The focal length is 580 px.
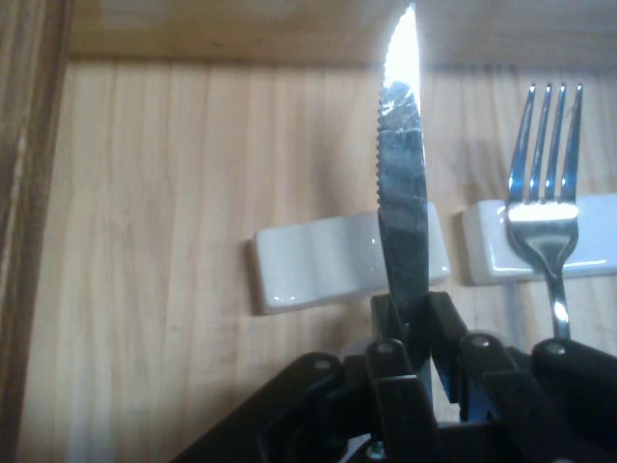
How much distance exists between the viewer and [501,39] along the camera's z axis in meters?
0.243

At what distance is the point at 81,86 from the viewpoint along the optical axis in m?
0.245

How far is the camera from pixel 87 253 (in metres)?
0.226

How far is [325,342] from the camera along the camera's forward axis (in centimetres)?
22.2

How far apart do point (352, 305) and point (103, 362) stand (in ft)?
0.310

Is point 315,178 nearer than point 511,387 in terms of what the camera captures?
No

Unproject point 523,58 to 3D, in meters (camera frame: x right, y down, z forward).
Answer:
(0.094, -0.076, 0.258)

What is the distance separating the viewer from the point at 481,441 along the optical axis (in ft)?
0.347

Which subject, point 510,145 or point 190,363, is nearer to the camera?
point 190,363

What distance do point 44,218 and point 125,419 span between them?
0.319 feet

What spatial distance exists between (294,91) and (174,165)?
6.0 cm

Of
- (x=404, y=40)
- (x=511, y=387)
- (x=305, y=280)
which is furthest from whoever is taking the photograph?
(x=305, y=280)

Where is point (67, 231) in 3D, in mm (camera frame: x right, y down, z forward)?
(-94, 0, 228)

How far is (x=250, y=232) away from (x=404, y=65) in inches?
3.72

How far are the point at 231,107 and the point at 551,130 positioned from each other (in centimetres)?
13.1

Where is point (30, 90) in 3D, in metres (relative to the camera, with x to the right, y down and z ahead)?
(-0.065, -0.033, 0.136)

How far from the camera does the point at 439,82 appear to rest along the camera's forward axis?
0.259 m

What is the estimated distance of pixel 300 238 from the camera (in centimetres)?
21.7

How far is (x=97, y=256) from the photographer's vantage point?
22.5cm

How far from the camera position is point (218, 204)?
0.769 ft

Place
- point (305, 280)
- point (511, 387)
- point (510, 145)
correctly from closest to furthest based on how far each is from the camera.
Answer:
point (511, 387), point (305, 280), point (510, 145)

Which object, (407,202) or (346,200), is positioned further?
(346,200)

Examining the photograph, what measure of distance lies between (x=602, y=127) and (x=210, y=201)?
0.569 ft
